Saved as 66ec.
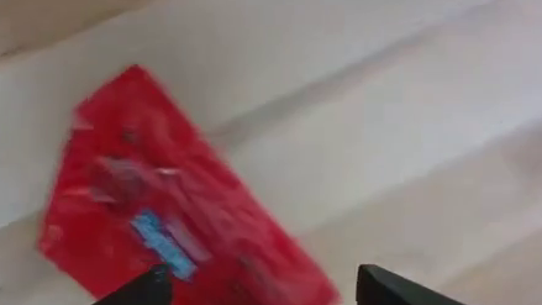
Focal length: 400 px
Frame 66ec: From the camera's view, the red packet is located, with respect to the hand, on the left.
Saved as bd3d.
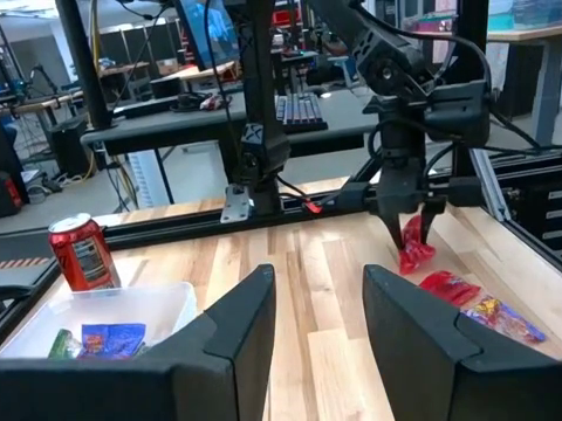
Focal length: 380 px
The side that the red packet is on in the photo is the right.
